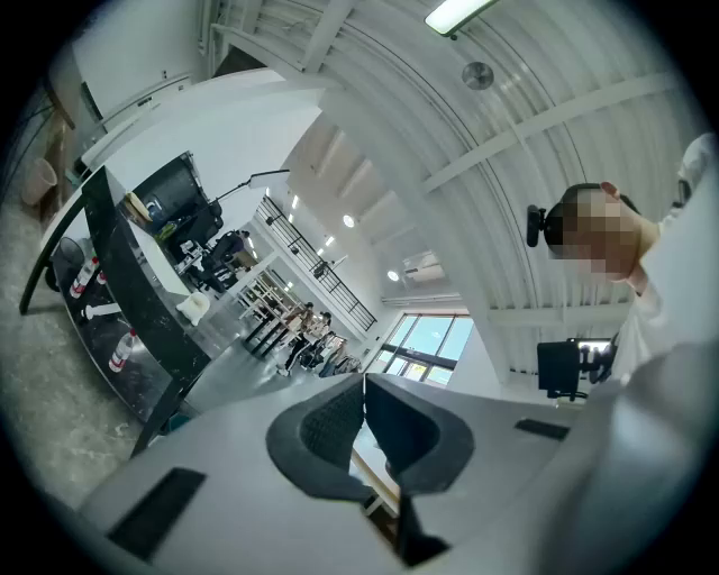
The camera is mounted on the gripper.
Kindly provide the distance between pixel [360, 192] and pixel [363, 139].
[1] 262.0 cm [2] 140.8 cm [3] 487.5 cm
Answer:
[3]
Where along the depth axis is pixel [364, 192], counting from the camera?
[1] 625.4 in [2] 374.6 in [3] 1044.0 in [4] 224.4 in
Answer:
[4]
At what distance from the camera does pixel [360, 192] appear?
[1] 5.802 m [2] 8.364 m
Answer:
[1]
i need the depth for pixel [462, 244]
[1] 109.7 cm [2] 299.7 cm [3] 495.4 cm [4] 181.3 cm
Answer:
[4]
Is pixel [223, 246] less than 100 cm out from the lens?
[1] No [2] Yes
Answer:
[1]
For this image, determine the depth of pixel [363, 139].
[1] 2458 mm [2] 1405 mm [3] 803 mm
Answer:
[2]
